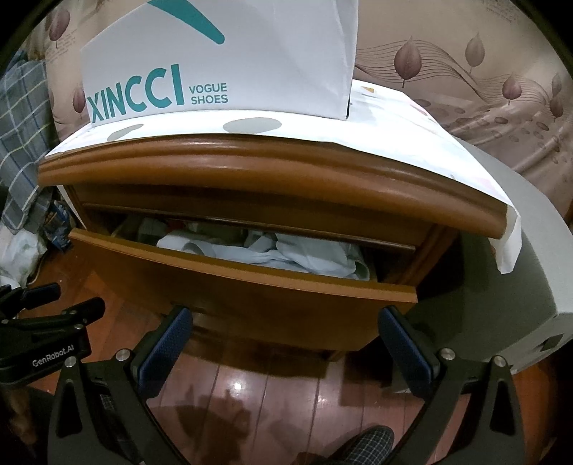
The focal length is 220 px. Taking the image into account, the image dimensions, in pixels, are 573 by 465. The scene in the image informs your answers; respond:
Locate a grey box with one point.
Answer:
(501,292)

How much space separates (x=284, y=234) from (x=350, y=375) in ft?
1.374

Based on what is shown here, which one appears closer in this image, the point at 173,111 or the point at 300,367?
the point at 173,111

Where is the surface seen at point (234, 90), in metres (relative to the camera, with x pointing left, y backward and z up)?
(0.033, -0.117, 0.100)

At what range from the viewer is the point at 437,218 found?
0.100m

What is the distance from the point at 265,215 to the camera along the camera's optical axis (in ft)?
0.542

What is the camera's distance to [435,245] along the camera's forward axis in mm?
156

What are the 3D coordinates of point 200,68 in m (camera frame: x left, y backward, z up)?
(0.057, -0.105, 0.116)

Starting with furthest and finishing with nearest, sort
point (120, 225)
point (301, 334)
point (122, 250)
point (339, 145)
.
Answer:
point (120, 225)
point (301, 334)
point (122, 250)
point (339, 145)

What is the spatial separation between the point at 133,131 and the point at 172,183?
0.059 meters

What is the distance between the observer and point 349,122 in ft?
0.398

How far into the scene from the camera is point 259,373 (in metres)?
0.428

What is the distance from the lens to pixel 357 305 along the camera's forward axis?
157 mm

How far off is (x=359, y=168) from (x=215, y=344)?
506 mm

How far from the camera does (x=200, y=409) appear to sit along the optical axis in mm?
358

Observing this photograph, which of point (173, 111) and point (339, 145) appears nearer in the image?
point (339, 145)

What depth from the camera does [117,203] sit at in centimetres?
18.1

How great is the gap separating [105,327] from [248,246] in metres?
0.603

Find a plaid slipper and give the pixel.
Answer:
(365,443)

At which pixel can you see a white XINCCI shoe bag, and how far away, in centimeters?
(221, 60), 10.0 centimeters
